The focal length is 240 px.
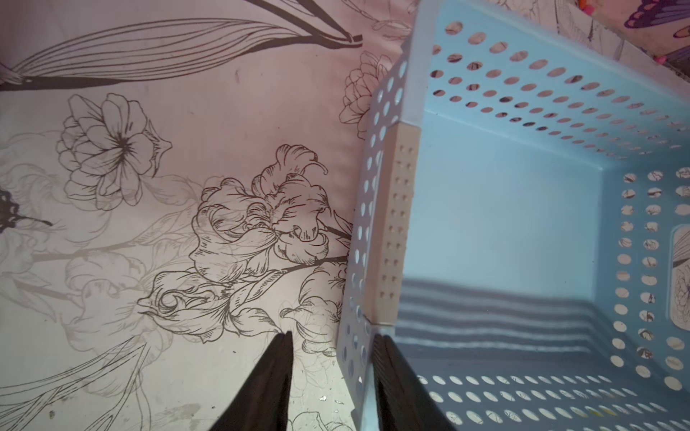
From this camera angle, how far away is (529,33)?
0.406ft

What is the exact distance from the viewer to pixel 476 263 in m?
0.206

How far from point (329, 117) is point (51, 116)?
160 millimetres

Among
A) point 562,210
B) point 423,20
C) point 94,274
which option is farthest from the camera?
point 562,210

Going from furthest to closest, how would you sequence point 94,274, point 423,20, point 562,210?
point 562,210, point 94,274, point 423,20

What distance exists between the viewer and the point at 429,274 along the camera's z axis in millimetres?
194

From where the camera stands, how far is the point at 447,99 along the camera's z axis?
0.179 meters

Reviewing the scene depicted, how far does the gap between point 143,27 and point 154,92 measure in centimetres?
3.7

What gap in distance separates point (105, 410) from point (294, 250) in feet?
0.450

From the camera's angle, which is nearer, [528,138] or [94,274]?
[94,274]

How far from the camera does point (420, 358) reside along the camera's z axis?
0.191 m

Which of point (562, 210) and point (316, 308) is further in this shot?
point (562, 210)

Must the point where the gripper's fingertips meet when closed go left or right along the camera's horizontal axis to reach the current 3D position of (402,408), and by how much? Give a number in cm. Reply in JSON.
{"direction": "right", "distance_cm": 1.9}

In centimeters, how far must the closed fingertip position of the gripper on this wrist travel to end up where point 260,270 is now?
8.5

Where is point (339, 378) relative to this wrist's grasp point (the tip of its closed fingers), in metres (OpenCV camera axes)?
(0.004, 0.064, 0.082)

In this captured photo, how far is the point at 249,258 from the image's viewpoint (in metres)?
0.161

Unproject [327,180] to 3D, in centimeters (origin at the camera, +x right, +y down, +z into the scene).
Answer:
(-0.4, -2.1, 17.6)

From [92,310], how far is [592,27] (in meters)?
0.482

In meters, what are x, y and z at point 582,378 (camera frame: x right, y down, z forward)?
(0.212, 0.133, 0.205)

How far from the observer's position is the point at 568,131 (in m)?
0.198

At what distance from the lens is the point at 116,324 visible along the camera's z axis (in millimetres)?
142

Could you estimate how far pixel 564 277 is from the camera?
23.4cm

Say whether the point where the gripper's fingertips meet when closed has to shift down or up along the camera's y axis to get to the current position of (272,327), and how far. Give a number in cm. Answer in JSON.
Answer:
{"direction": "down", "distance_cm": 2.4}

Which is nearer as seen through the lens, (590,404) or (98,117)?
(98,117)

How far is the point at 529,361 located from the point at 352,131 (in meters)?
0.247

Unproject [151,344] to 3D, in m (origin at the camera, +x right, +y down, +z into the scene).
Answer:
(-0.110, 0.076, 0.146)

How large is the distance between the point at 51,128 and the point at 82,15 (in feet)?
0.209
